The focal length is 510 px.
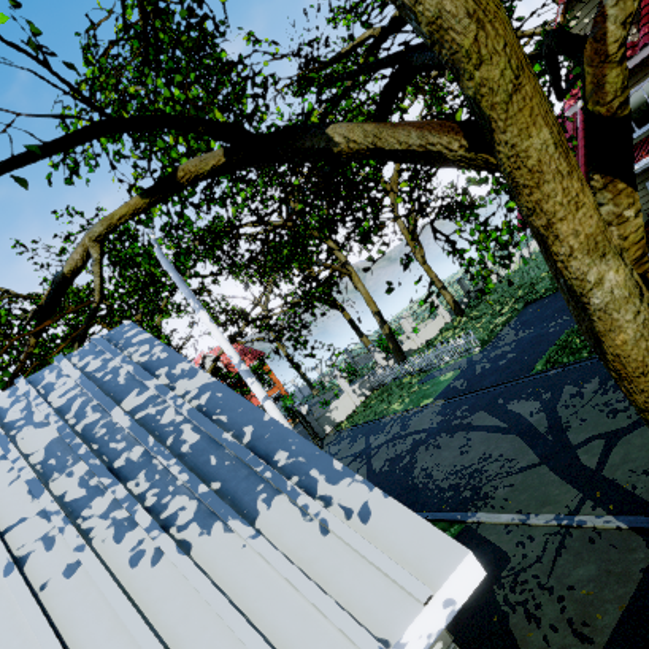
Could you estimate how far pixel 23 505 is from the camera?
13.5 feet

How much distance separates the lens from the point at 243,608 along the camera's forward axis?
317cm

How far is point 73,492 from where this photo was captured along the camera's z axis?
164 inches

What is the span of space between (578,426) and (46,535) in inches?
444

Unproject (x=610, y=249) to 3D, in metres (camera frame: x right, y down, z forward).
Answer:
(2.10, -0.52, 3.90)

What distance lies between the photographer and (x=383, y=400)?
27.7 metres

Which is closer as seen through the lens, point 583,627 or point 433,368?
point 583,627

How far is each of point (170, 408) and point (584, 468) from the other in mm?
8565

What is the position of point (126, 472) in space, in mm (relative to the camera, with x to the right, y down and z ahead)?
(-1744, 1309, 4277)

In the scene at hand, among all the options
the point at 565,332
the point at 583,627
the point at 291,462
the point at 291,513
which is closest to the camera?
the point at 291,513

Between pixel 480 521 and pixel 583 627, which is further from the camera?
pixel 480 521

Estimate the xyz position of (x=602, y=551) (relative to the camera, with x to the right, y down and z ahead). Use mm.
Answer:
(4229, 3483, 7456)

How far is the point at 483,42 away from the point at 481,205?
696 cm

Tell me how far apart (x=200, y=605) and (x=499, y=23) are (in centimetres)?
450

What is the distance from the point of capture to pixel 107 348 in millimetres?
5785

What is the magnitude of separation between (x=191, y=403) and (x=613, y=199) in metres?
4.03

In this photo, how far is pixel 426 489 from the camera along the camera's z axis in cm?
1361

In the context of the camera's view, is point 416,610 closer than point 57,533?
Yes

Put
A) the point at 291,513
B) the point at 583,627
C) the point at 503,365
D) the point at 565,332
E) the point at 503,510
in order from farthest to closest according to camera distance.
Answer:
the point at 503,365
the point at 565,332
the point at 503,510
the point at 583,627
the point at 291,513

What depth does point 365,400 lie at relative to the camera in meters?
30.6

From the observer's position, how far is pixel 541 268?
3093 centimetres

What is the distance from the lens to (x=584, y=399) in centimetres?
1278

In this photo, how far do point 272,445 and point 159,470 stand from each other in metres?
1.00
